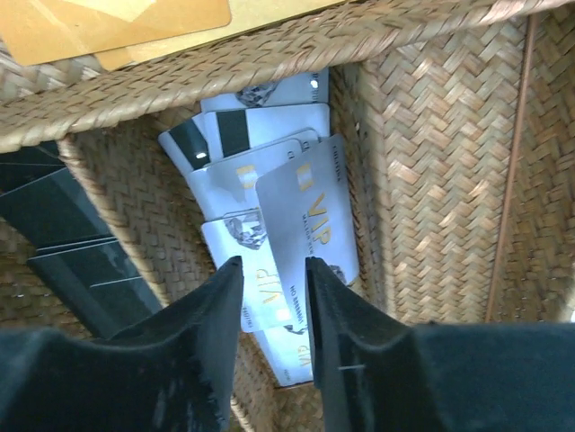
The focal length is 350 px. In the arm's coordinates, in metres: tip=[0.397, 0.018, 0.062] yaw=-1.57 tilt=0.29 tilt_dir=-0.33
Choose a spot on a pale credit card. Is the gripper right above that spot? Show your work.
Pale credit card: at (304, 195)
Spot straight below the gripper: (272, 223)
Offset right in the picture ≈ 0.016 m
Offset up in the picture ≈ 0.015 m
Picture right, in the arm's axes = (cos(yaw), sin(yaw)) = (cos(-1.57), sin(-1.57)) = (0.001, -1.000)
Picture up, in the arm's axes = (-sin(yaw), cos(yaw)) = (1.000, 0.001)
Move = offset right * picture right + offset up * picture up = 0.016 * (0.001, -1.000) + 0.015 * (1.000, 0.001) = (0.015, -0.016) m
New position = tip + move = (0.397, 0.018) + (0.015, -0.016) = (0.412, 0.002) m
Length of the move = sqrt(0.015^2 + (-0.016)^2) = 0.022 m
Lined up (within 0.02 m)? 0.022 >= 0.02, so no
